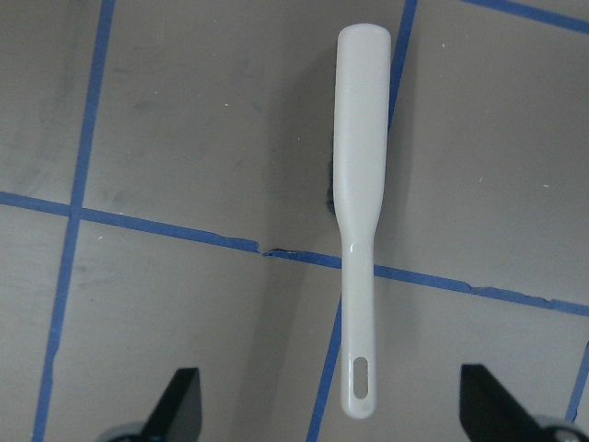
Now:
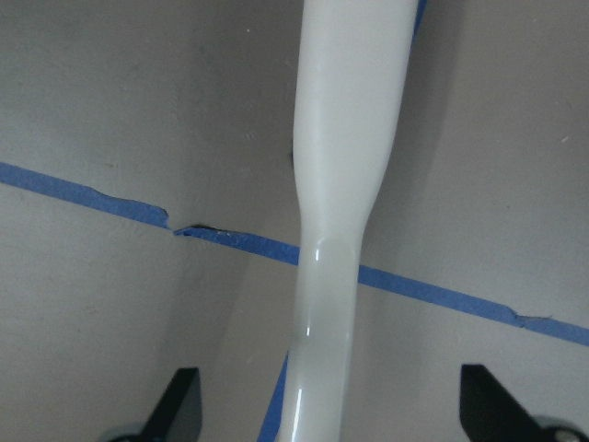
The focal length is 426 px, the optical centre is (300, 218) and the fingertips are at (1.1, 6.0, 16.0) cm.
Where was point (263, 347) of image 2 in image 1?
[318, 322]
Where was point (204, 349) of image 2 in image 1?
[283, 327]
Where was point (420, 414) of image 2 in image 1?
[420, 359]
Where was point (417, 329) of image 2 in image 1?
[411, 301]
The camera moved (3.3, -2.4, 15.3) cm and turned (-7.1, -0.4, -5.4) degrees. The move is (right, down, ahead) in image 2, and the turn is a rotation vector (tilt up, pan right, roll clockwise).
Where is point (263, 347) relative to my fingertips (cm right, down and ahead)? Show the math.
In image 1: (318, 322)
Lens distortion: small
Corrected for the turn = (318, 322) rotated by (7.1, 0.4, 5.4) degrees = (313, 269)
Shift in y = 269 − 347 = -78 px
Pixels from centre = 269 − 218 = 51 px
Depth = (focal length × move down − pixels from centre × move ahead) ÷ shift = (426 × (-2.4) − 51 × 15.3) ÷ (-78) = (-1022.4 − 780.3) ÷ (-78) = -1802.7 ÷ (-78) = 23.1 cm
Right of the camera = (x − centre x) × depth ÷ focal length = (263 − 300) × 23.1 ÷ 426 = -2.0 cm
Down from the camera = (y − centre y) × depth ÷ focal length = (347 − 218) × 23.1 ÷ 426 = 7.0 cm
From the fingertips = (right, down, depth) − fingertips = (-2.0, 7.0, 23.1) − (1.1, 6.0, 16.0) = (-3.1, 1.0, 7.1) cm
If I closed now, would that point be between the fingertips? no
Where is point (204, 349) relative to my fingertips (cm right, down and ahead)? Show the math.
In image 1: (283, 327)
Lens distortion: small
Corrected for the turn = (283, 327) rotated by (7.1, 0.4, 5.4) degrees = (279, 270)
Shift in y = 270 − 349 = -79 px
Pixels from centre = 270 − 218 = 52 px
Depth = (focal length × move down − pixels from centre × move ahead) ÷ shift = (426 × (-2.4) − 52 × 15.3) ÷ (-79) = (-1022.4 − 795.6) ÷ (-79) = -1818 ÷ (-79) = 23.0 cm
Right of the camera = (x − centre x) × depth ÷ focal length = (204 − 300) × 23.0 ÷ 426 = -5.2 cm
Down from the camera = (y − centre y) × depth ÷ focal length = (349 − 218) × 23.0 ÷ 426 = 7.1 cm
From the fingertips = (right, down, depth) − fingertips = (-5.2, 7.1, 23.0) − (1.1, 6.0, 16.0) = (-6.3, 1.1, 7.0) cm
If I closed now, would that point be between the fingertips? no
